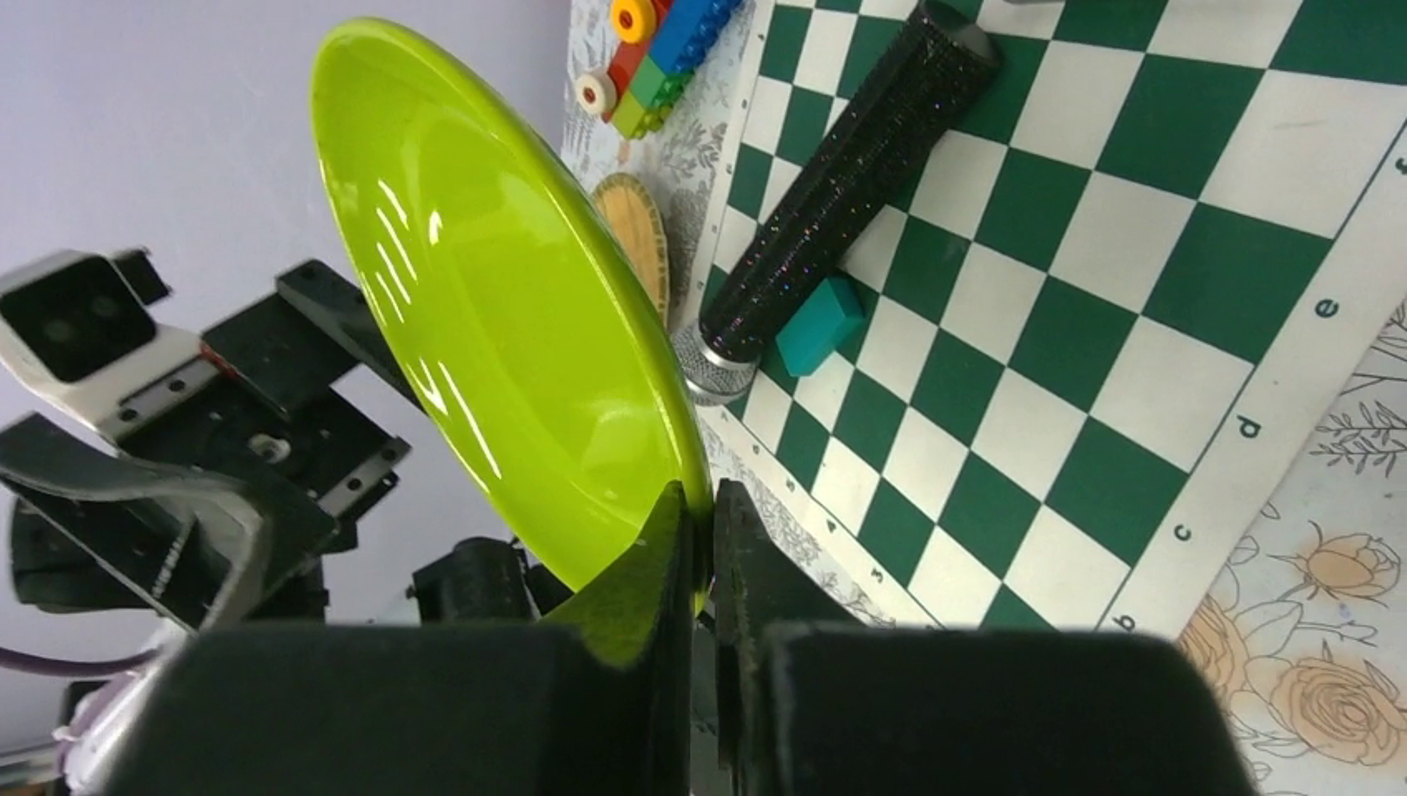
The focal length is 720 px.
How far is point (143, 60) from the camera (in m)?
0.591
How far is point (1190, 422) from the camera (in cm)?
21.8
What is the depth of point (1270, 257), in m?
0.199
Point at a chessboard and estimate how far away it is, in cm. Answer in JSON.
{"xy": [1125, 269], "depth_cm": 23.3}
